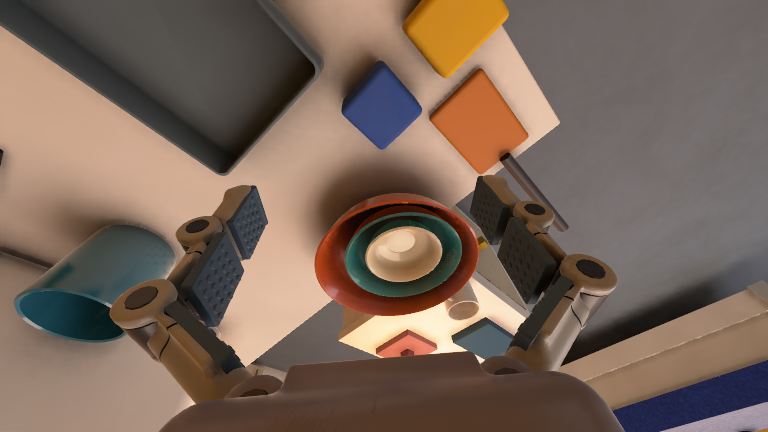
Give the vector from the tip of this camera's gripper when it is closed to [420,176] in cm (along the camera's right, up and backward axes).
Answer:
(4.7, 3.4, -15.8)

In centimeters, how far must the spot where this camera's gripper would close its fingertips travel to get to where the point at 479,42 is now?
15.4

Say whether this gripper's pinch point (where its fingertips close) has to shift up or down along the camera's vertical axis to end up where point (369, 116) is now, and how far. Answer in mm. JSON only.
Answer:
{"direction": "up", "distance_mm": 71}

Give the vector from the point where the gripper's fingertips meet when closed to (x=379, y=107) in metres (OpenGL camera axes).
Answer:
(0.003, 0.077, -0.078)

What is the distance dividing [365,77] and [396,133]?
5.0 centimetres

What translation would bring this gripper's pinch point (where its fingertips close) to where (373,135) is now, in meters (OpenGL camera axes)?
(-0.002, 0.059, -0.091)

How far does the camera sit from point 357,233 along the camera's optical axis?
0.897 ft

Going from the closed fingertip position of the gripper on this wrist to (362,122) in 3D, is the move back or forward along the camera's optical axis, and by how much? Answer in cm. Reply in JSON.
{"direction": "forward", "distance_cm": 8.4}

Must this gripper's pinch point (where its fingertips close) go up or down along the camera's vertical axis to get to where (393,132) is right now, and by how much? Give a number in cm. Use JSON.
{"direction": "up", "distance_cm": 6.1}

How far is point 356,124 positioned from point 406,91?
0.05 meters

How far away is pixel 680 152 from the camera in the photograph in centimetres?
130.1

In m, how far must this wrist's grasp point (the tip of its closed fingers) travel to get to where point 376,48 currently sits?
0.15

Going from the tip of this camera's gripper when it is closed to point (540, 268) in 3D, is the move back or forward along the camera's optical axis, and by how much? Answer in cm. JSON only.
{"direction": "back", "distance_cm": 4.8}

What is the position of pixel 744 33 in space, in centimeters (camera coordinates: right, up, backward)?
(133.7, 67.7, -101.5)

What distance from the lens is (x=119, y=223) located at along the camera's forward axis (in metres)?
0.30

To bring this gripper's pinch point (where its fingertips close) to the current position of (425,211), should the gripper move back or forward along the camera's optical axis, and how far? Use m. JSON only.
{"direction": "forward", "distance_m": 0.136}

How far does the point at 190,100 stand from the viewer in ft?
0.76

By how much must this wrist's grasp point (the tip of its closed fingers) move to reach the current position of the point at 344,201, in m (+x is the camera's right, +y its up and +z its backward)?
(-0.038, 0.007, -0.170)

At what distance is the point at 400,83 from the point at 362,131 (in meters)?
0.05

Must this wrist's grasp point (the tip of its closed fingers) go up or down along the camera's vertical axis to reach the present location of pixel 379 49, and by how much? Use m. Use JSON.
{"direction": "up", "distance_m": 0.127}
